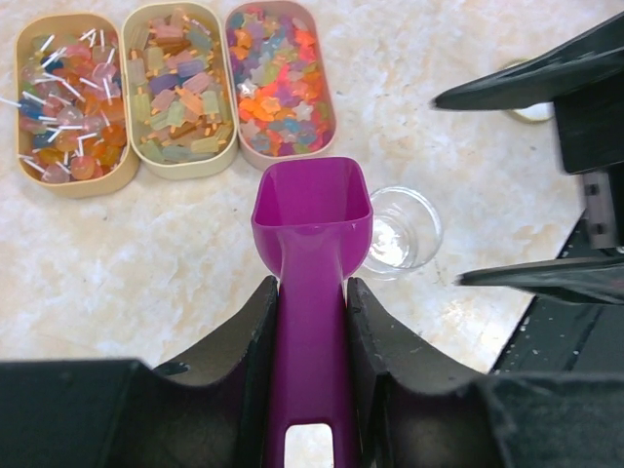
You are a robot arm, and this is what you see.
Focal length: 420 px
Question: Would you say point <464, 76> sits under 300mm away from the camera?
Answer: no

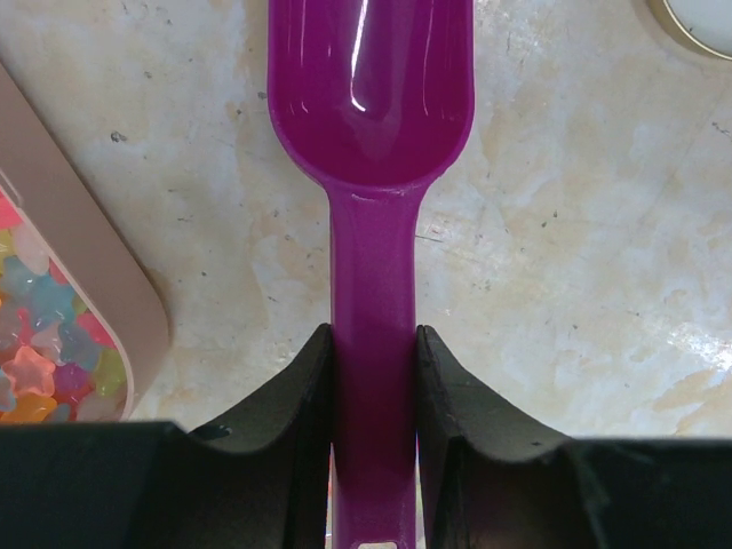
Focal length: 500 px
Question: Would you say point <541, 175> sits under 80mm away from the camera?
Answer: no

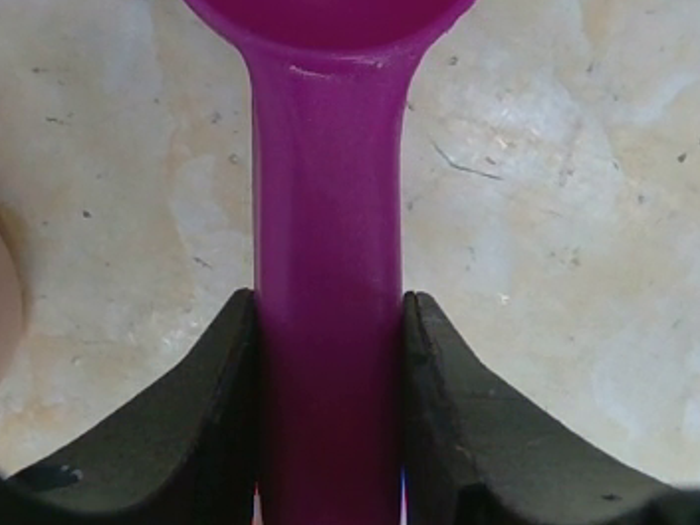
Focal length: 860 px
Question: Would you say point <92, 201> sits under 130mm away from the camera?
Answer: no

